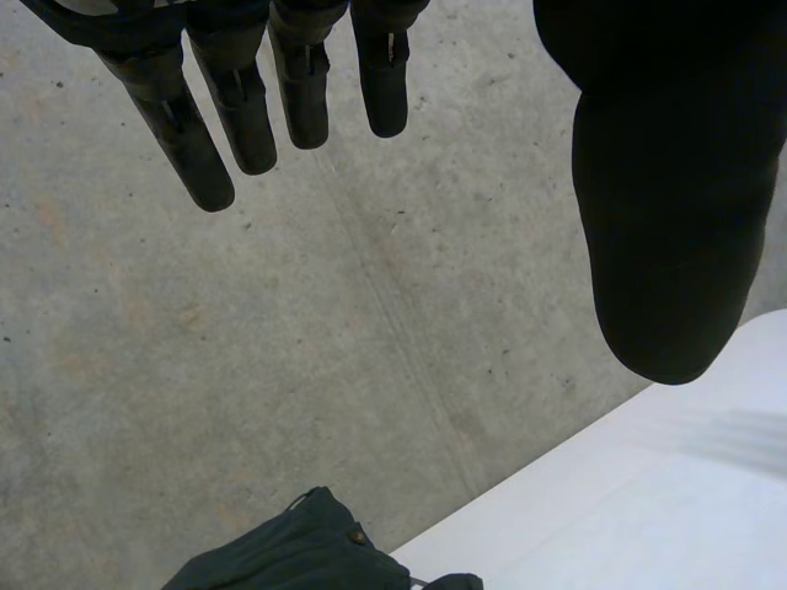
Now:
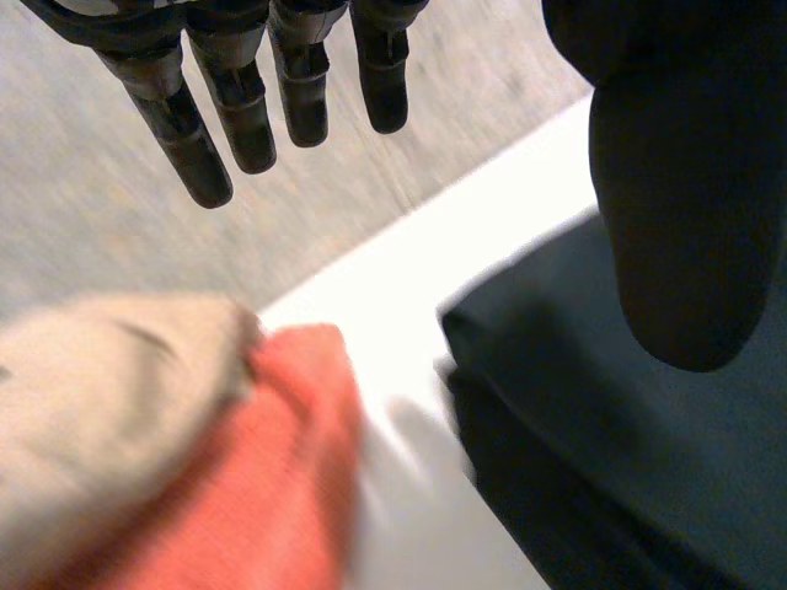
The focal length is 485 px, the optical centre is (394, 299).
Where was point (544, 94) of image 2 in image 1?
[594, 393]
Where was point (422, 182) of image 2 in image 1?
[488, 468]
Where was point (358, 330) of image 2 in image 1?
out of view
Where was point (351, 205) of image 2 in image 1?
[425, 488]
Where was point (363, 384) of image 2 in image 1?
out of view
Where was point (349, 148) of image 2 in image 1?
[428, 438]
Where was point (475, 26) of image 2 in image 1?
[536, 341]
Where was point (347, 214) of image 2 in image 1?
[421, 496]
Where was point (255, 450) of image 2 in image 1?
out of view
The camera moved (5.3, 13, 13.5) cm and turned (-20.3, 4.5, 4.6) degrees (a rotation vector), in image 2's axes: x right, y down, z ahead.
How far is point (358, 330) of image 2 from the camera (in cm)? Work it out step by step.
In image 1: out of view, so can't triangulate
Depth by eye ≈ 38.6 cm
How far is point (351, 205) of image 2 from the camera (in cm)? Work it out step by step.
In image 1: (425, 488)
Lens distortion: small
With the camera's turn undone = (425, 488) rotated by (20.3, -4.5, -4.6) degrees = (393, 306)
Shift in y = 306 − 205 = 101 px
Pixels from centre = 306 − 299 = 7 px
Depth = (focal length × move down − pixels from centre × move ahead) / shift = (485 × 13 − 7 × 13.5) / 101 = (6305 − 94.5) / 101 = 6210.5 / 101 = 61.5 cm
